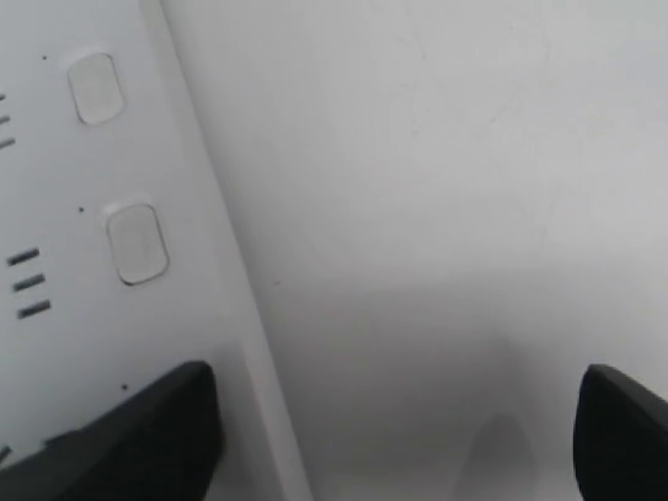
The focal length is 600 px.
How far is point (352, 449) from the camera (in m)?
0.14
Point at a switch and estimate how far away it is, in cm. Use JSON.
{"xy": [139, 252], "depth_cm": 13.2}
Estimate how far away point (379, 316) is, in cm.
14.9
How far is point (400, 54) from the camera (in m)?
0.16
